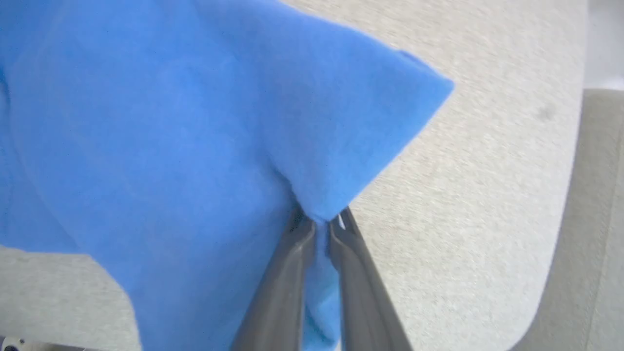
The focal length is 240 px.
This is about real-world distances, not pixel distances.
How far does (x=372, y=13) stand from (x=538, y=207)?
0.677 feet

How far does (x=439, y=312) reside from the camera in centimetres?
18.6

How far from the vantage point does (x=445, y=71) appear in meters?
0.179

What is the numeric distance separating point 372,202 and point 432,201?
0.048 m

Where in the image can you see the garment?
[194, 121]

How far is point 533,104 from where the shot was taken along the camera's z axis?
191 millimetres

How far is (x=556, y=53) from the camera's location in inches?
7.62

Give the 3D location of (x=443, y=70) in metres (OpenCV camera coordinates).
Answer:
(0.099, -0.078, 0.178)

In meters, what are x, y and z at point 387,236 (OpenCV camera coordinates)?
(0.056, 0.046, 0.180)

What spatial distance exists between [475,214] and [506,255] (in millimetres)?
47

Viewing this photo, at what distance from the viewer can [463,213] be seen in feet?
0.614

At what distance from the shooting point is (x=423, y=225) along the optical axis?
0.183 m

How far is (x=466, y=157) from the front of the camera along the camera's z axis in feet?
0.610

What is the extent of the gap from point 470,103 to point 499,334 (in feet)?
0.632

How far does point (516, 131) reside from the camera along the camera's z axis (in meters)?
0.190
